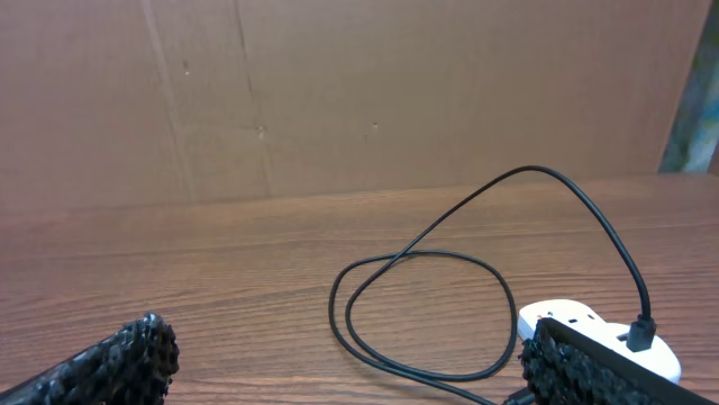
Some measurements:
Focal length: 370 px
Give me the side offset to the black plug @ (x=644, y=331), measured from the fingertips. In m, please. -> 0.18m to the right
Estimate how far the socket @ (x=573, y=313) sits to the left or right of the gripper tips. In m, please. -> 0.18m to the right
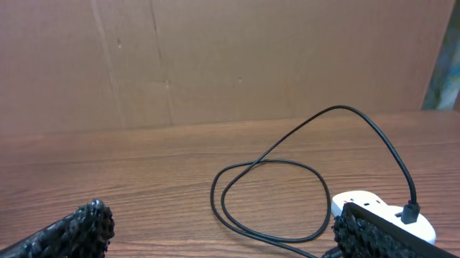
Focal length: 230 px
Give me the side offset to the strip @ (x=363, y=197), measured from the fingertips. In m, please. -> 0.18m to the right
